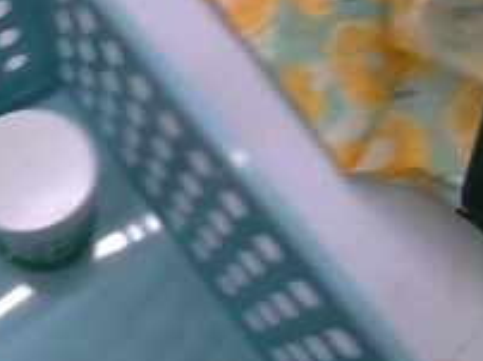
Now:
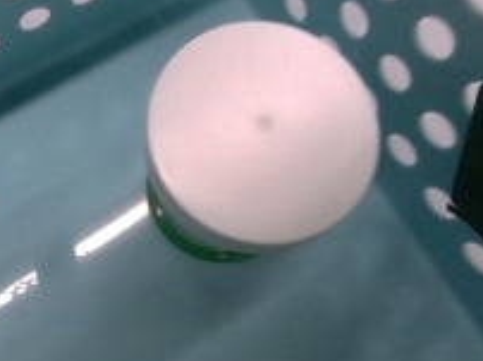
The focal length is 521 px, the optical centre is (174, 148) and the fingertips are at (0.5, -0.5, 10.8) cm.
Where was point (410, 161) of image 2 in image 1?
[156, 191]
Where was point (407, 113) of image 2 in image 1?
[143, 159]
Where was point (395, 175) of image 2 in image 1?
[156, 205]
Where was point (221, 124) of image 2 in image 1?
[5, 169]
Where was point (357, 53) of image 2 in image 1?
[110, 125]
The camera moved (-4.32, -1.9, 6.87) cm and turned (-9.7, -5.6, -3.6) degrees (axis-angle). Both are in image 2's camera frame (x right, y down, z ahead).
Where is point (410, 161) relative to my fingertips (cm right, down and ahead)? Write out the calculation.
In image 1: (156, 191)
Lens distortion: small
Without the rotation = (156, 191) rotated by (9.7, 5.6, 3.6) degrees = (207, 103)
Disparity in x = 207 - 410 = -203 px
Pixels from centre = 207 - 174 = 33 px
Depth = (focal length × move right - pixels from centre × move ahead) / disparity = (521 × (-4.32) - 33 × 6.87) / (-203) = (-2250.72 - 226.71) / (-203) = -2477.43 / (-203) = 12.2 cm
Right of the camera = (x - centre x) × depth / focal length = (410 - 174) × 12.2 / 521 = 5.5 cm
Down from the camera = (y - centre y) × depth / focal length = (161 - 148) × 12.2 / 521 = 0.3 cm
From the fingertips = (right, down, depth) - fingertips = (5.5, 0.3, 12.2) - (0.5, -0.5, 10.8) = (5.0, 0.8, 1.4) cm
Between the fingers? no
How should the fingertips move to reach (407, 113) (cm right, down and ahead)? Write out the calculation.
In image 1: (143, 159)
Lens distortion: small
Without the rotation = (143, 159) rotated by (9.7, 5.6, 3.6) degrees = (196, 70)
Disparity in x = 196 - 407 = -211 px
Pixels from centre = 196 - 174 = 22 px
Depth = (focal length × move right - pixels from centre × move ahead) / disparity = (521 × (-4.32) - 22 × 6.87) / (-211) = (-2250.72 - 151.14) / (-211) = -2401.86 / (-211) = 11.4 cm
Right of the camera = (x - centre x) × depth / focal length = (407 - 174) × 11.4 / 521 = 5.1 cm
Down from the camera = (y - centre y) × depth / focal length = (113 - 148) × 11.4 / 521 = -0.8 cm
From the fingertips = (right, down, depth) - fingertips = (5.1, -0.8, 11.4) - (0.5, -0.5, 10.8) = (4.6, -0.3, 0.6) cm
Between the fingers? maybe
